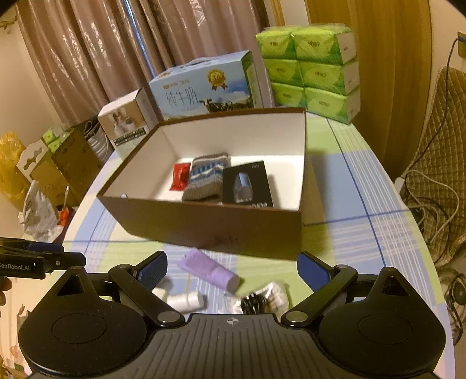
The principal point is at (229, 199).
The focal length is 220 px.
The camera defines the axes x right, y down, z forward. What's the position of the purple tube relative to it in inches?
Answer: [-1.2, 3.8, 11.6]
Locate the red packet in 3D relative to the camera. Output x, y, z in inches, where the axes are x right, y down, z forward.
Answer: [-4.4, -2.1, 18.2]
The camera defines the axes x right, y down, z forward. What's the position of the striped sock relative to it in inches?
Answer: [-2.1, -1.8, 16.9]
